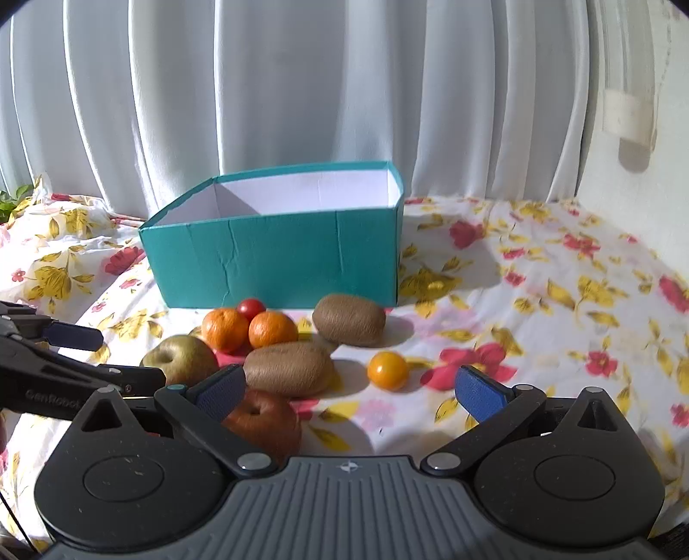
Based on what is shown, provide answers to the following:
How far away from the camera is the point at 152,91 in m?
0.386

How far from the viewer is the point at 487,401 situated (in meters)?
0.101

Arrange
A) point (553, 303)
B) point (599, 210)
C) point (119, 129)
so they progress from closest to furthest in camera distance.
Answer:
point (553, 303)
point (119, 129)
point (599, 210)

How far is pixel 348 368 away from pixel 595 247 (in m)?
0.453

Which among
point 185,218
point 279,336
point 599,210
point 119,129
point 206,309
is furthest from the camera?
point 599,210

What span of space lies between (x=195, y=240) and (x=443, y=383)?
26.8 centimetres

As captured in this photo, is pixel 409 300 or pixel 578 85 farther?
pixel 578 85

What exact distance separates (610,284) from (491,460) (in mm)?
429

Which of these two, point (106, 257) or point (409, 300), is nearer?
point (409, 300)

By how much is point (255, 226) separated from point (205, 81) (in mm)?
349

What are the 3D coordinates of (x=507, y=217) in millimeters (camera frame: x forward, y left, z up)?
(502, -276, 127)

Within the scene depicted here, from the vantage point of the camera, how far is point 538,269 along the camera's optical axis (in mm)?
366

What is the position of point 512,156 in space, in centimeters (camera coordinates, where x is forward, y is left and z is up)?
(51.9, -31.3, 25.6)

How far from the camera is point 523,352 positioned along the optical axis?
25.9 cm

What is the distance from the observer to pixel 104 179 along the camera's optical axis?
0.480 m

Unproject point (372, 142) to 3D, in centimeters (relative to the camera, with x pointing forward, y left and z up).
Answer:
(50.9, -4.1, 25.2)

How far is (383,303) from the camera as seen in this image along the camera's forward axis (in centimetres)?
32.5

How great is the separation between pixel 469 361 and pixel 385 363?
7.9cm

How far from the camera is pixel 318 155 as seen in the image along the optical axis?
52.3 cm

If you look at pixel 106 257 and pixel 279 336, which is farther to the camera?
pixel 106 257

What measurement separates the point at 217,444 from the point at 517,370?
0.255 m

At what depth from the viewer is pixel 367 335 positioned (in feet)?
0.890

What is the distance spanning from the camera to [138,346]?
297mm
